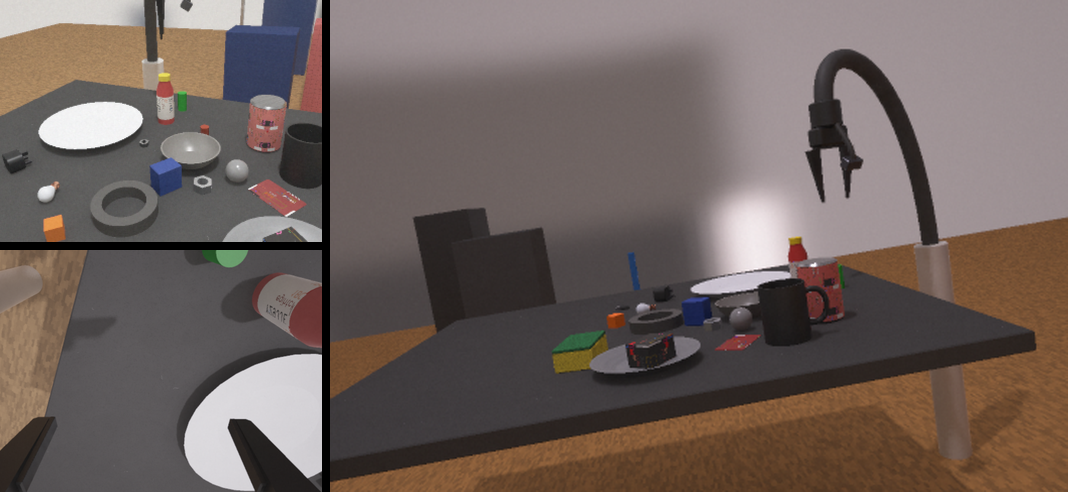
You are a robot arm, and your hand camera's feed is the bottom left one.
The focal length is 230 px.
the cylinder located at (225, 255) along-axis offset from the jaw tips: 5.6in
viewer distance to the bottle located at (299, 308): 7.0in
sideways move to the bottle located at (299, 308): right by 4.7in
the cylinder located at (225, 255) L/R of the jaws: right
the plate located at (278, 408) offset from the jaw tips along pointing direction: 7.7in
